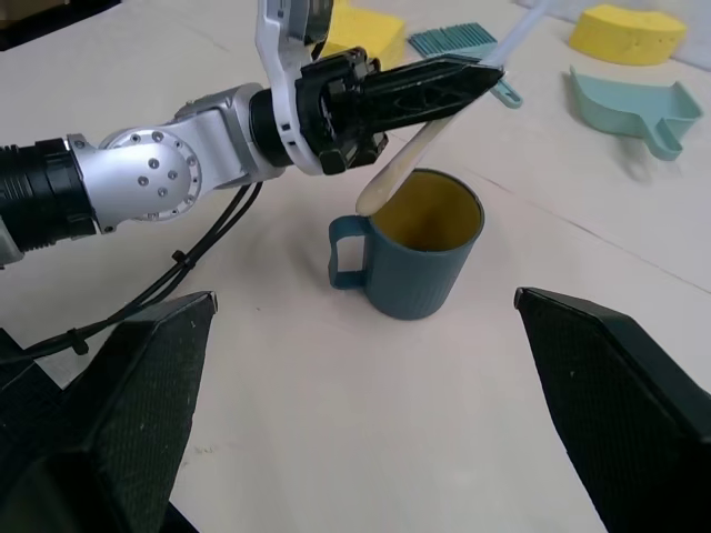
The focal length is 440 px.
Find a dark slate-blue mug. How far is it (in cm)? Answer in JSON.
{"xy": [410, 258], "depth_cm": 28.0}
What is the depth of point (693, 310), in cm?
36.0
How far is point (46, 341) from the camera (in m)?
0.320
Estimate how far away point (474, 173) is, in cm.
45.4
